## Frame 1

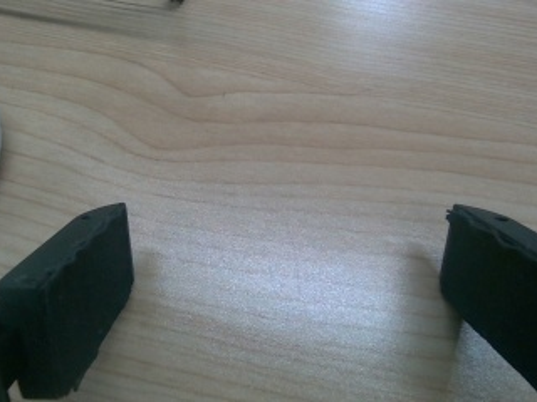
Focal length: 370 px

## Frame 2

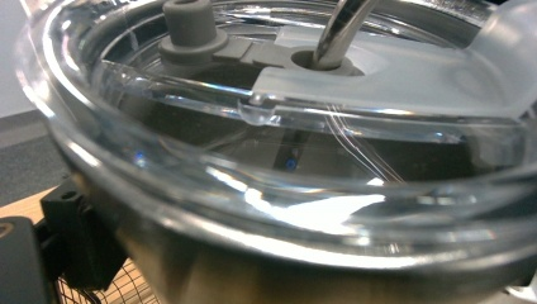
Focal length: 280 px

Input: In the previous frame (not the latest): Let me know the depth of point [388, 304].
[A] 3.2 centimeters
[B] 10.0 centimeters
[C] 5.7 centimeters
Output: B
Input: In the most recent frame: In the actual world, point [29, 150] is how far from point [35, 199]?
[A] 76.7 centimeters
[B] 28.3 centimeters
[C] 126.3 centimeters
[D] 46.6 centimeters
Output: C
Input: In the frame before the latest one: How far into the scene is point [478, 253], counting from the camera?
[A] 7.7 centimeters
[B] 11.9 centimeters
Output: A
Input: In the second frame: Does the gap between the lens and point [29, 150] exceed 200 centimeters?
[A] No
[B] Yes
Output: A
